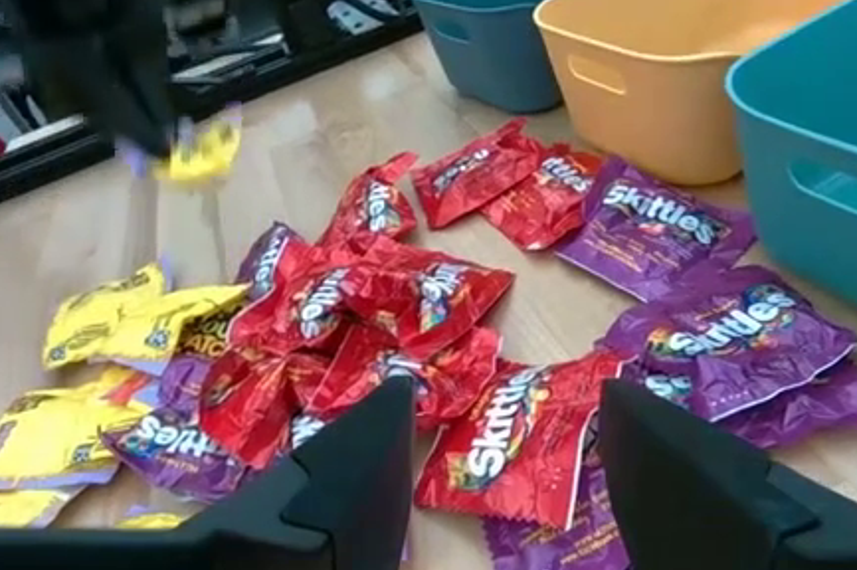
Relative to the TCP, is the yellow packet near (4, 509) off to the right? No.
From the tips of the fingers, how far is it to the orange bin near (648, 28) (m)? 0.367m.
What distance lies between the red candy packet near (458, 183) and the tips of the gripper (m)? 0.276m.
Is the gripper going to be short of the yellow packet near (4, 509) even after moving 0.3m in the direction it points? No.
